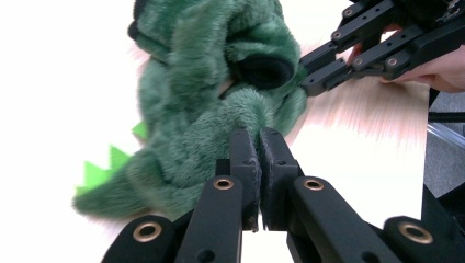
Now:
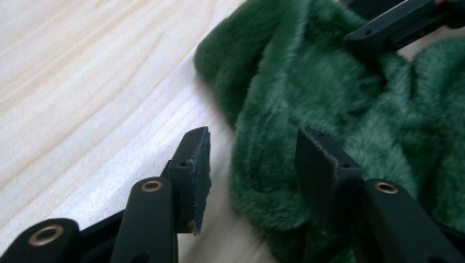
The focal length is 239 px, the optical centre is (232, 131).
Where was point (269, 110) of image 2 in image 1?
moved
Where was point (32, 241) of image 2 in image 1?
on the gripper
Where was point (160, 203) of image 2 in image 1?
on the gripper
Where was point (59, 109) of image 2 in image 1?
out of view
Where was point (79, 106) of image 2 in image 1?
out of view
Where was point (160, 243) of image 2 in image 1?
on the gripper
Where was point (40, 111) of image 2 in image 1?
out of view
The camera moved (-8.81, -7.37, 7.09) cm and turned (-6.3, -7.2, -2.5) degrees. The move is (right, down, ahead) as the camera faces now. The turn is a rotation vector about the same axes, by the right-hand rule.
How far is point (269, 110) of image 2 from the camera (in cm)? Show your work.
Same point in image 1: it moved, so can't triangulate
Depth by eye ≈ 11.0 cm
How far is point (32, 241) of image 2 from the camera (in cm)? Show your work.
Same point in image 1: it moves with the camera, so can't triangulate
Depth by eye ≈ 5.0 cm
